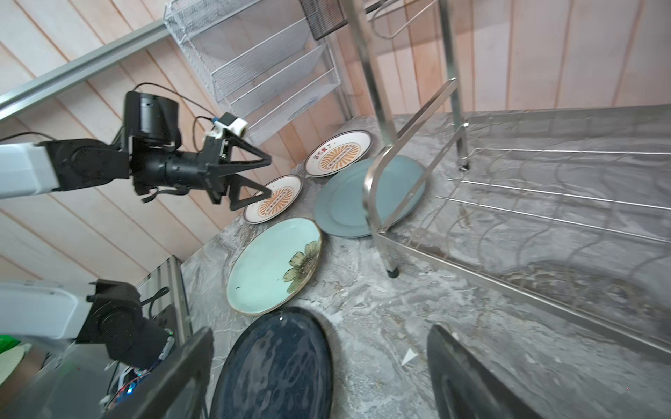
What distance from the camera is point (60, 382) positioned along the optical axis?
47.8 centimetres

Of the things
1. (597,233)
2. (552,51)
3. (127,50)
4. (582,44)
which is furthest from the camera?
(127,50)

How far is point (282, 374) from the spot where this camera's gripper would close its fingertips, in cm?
24.4

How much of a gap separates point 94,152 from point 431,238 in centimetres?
46.5

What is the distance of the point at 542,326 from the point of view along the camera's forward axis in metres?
0.221

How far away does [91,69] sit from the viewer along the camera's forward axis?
1.564 ft

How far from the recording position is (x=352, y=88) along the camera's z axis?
2.635 ft

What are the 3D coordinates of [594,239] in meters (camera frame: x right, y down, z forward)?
(0.297, 0.035, 0.253)

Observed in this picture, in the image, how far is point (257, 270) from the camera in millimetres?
457

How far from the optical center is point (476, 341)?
0.235 meters

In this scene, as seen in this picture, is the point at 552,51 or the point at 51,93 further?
the point at 51,93

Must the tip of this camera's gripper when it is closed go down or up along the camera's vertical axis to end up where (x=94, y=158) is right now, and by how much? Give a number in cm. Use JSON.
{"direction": "up", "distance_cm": 10.7}

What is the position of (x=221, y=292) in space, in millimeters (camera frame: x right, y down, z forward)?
(-194, 163, 470)

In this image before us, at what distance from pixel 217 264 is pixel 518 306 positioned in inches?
21.10

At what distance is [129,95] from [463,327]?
1.652 feet

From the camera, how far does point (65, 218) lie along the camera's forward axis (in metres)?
0.535

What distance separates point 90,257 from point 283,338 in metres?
0.576

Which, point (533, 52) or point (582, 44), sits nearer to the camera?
point (582, 44)

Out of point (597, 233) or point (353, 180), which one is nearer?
point (597, 233)

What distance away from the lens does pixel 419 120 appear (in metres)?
0.298

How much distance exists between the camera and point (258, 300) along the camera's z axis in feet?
1.304

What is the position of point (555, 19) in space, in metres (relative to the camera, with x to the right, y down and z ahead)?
(0.381, -0.280, 0.378)

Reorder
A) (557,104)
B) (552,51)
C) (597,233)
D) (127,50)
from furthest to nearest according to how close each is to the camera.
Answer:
(127,50) → (557,104) → (552,51) → (597,233)

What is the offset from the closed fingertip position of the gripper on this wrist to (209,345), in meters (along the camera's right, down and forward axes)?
(-0.039, -0.003, -0.009)

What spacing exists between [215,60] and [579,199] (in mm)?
747

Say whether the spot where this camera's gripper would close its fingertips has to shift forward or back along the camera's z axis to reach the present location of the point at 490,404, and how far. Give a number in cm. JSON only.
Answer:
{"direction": "back", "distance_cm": 3.2}

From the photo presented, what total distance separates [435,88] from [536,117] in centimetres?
23.4
